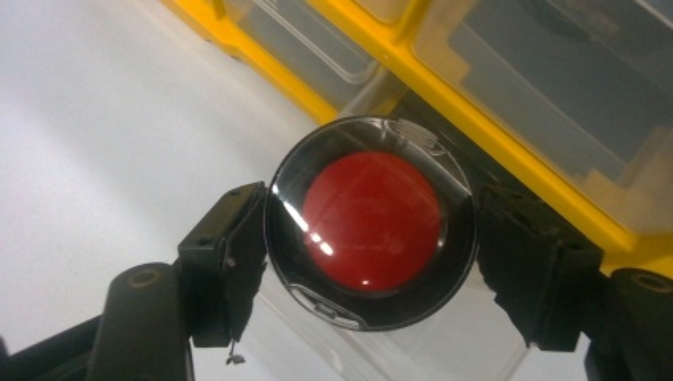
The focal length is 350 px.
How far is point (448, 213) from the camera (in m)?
0.084
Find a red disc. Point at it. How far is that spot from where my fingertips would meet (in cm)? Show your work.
Where the fingertips would meet: pixel (363, 210), depth ≈ 11.2 cm
Red disc: pixel (370, 215), depth ≈ 8.3 cm
Ahead = object depth − fingertip depth = 8.3 − 11.2 = -2.9 cm
Right of the fingertips ≈ 0.0 cm
Down from the fingertips ≈ 0.0 cm
Total distance = √(ahead² + right² + down²) = √((-2.9)² + 0.0² + 0.0²) = 2.9 cm
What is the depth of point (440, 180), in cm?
8.5
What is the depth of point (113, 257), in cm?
21.8
